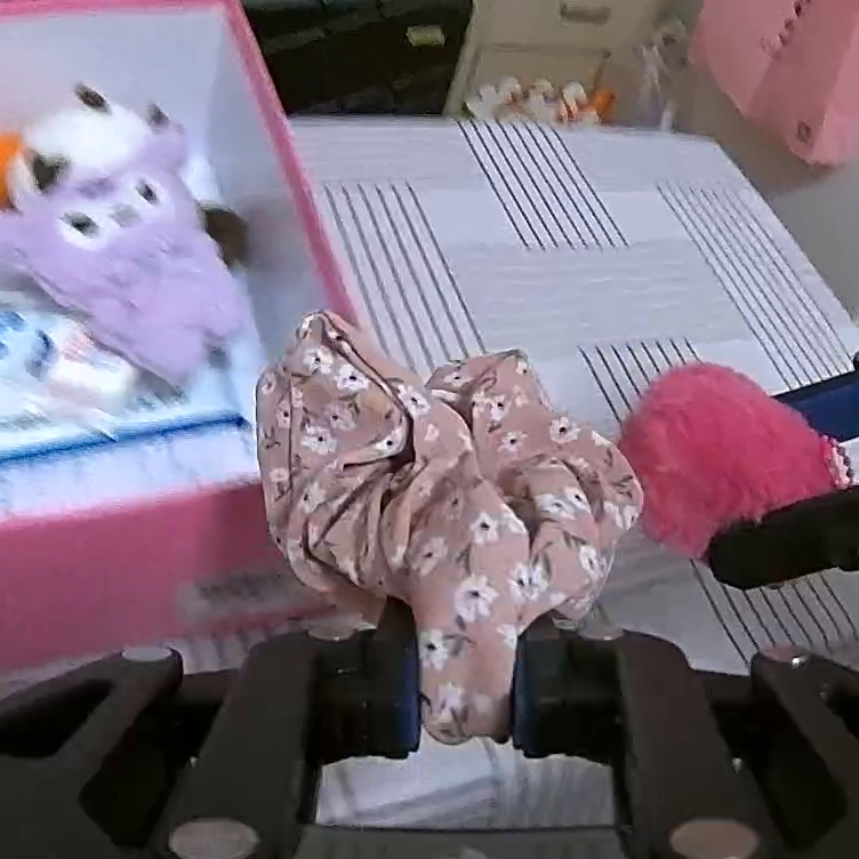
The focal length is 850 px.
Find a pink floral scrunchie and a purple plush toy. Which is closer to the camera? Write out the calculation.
Pink floral scrunchie: at (458, 497), depth ≈ 12.8 cm
Purple plush toy: at (109, 239), depth ≈ 30.3 cm
Depths: 12.8 < 30.3
Answer: pink floral scrunchie
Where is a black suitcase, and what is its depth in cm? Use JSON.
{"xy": [344, 38], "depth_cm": 92.9}
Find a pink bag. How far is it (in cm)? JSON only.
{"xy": [794, 17], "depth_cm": 100.3}
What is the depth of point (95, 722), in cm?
7.5
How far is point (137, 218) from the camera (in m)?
0.31
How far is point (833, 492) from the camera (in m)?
0.17
